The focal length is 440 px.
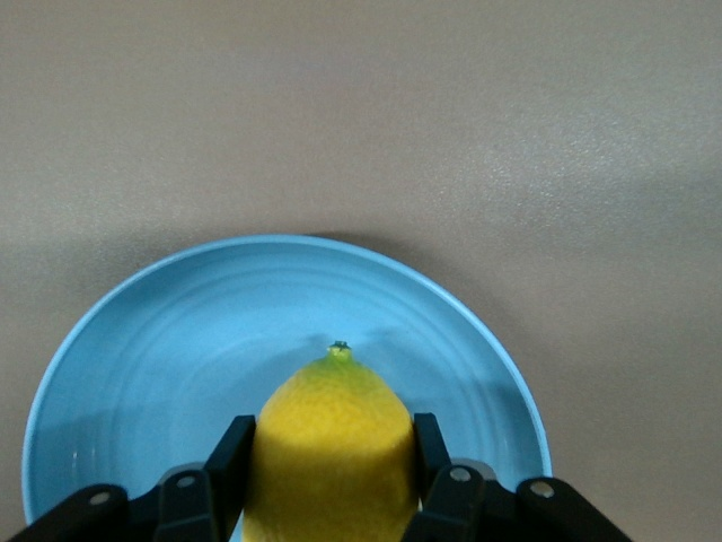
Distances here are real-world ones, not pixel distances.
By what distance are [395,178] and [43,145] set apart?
0.473 ft

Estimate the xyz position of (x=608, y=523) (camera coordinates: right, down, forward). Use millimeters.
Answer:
(53, 54, 94)

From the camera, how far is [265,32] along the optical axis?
16.8cm

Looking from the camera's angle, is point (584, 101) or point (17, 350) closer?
point (584, 101)

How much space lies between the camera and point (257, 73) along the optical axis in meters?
0.170

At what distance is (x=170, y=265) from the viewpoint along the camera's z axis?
0.492 ft

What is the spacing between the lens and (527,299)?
176mm

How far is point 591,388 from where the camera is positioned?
0.179 meters

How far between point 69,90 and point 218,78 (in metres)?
0.061

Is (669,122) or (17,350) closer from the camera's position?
(669,122)

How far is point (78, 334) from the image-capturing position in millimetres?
151

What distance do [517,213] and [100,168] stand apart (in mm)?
169

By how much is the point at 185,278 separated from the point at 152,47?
93 mm

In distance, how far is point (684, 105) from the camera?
0.541 ft

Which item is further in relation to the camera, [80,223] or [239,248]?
[80,223]

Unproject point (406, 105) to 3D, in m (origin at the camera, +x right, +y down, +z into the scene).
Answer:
(0.017, -0.065, 0.169)

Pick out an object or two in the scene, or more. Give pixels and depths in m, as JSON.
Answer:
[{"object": "blue plate", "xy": [170, 338], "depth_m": 0.169}, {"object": "yellow lemon", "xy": [329, 452], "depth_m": 0.122}]

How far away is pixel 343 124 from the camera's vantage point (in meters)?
0.171
